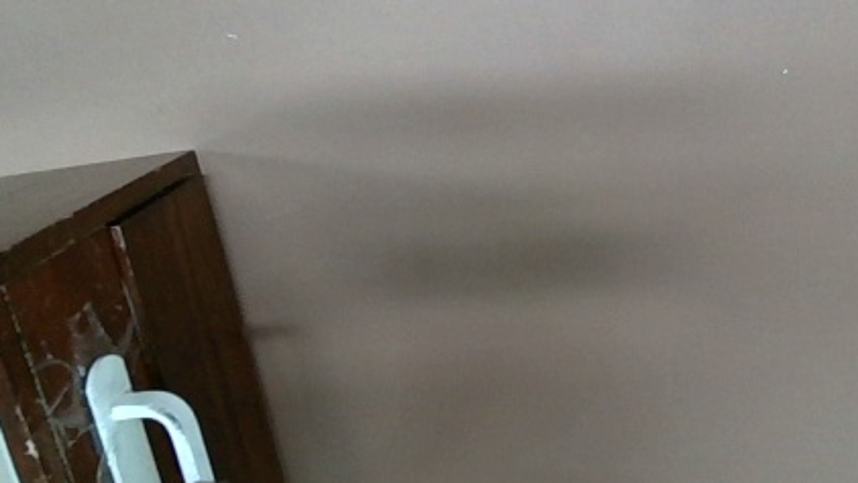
(1) What forward advance puts the fingertips level with the white handle seen at (145,457)? Round it.
Solution: ~0.20 metres
(2) which way to nudge the arm for the white handle seen at (145,457), left or right
Solution: Left
(3) Current distance from fingertips to the drawer seen at (227,380)? Round it.
Solution: ~0.37 metres
